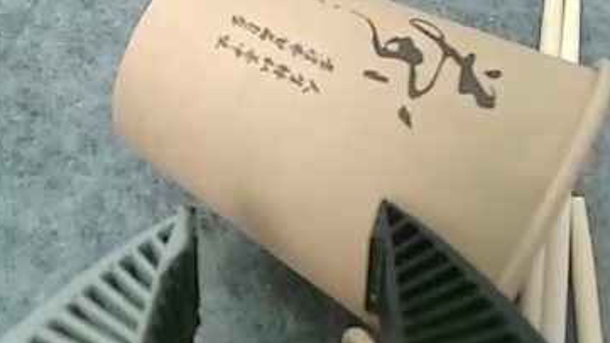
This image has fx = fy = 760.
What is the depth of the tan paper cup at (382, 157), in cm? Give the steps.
True size: about 8.8 cm
Edges: (118, 77), (557, 210)
Size in the image = sqrt((557 - 118)^2 + (210 - 77)^2) = 459 px
Distance = focal length * true size / size in the image = 760 * 8.8 / 459 = 14.6 cm
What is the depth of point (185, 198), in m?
0.201
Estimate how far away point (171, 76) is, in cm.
15.3
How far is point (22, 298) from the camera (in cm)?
18.5
